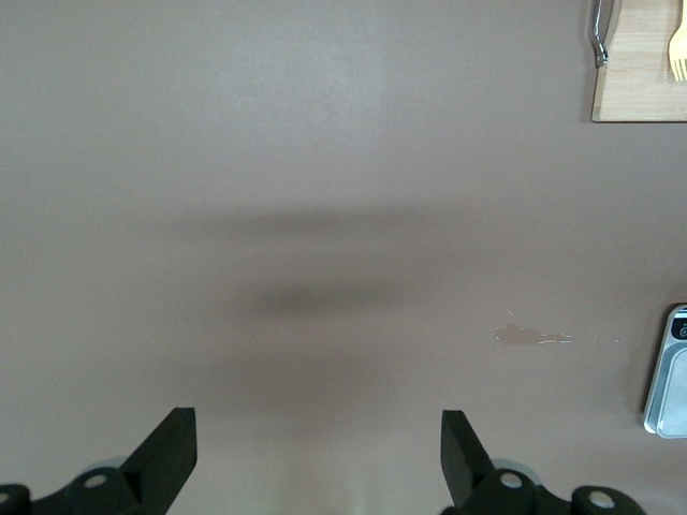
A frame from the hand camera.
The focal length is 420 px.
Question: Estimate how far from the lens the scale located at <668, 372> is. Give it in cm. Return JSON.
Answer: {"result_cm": 56.5}

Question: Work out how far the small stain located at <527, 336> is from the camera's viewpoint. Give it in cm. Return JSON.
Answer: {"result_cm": 56.9}

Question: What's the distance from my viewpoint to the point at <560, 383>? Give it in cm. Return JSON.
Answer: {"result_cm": 59.5}

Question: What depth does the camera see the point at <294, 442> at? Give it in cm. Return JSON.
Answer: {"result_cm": 59.8}

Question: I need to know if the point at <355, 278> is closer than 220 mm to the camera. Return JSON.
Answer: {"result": false}

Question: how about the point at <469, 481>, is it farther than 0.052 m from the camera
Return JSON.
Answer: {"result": true}

